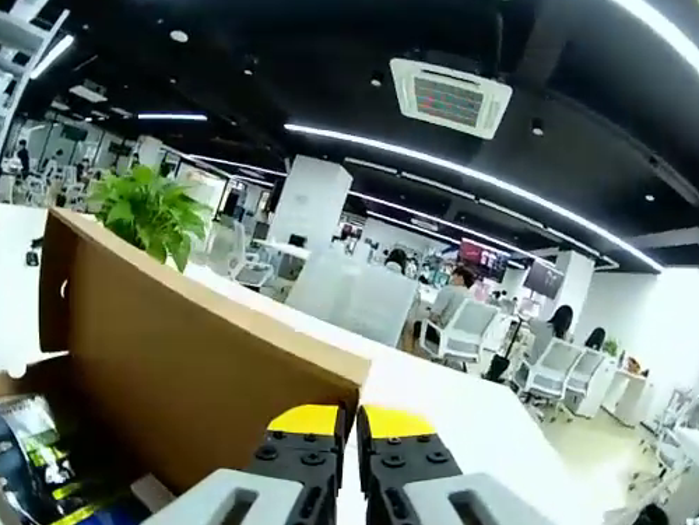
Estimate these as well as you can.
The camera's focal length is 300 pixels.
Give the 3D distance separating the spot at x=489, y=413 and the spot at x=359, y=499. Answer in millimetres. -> about 569 millimetres
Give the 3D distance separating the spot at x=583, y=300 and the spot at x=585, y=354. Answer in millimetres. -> about 2456 millimetres
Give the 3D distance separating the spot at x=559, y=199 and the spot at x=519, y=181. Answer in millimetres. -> about 634 millimetres
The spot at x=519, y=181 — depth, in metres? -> about 2.984 metres
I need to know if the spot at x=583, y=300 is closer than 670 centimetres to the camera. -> yes
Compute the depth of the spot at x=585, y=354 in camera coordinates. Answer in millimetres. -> about 2004 millimetres
